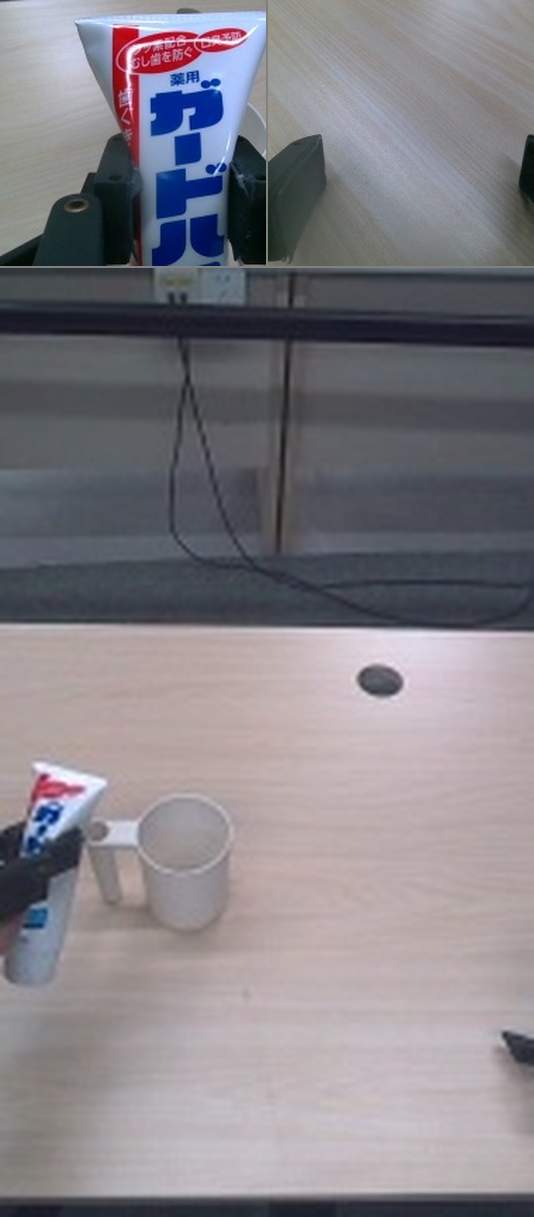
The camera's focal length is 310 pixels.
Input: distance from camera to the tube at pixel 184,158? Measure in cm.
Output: 8.4
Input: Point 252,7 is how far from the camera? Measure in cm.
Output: 54.5
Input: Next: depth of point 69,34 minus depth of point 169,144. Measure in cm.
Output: 32.2
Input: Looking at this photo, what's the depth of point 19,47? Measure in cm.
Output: 37.4
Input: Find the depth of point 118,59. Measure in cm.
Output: 8.0
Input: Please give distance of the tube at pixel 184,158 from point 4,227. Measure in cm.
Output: 20.1
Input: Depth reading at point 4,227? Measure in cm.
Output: 23.7
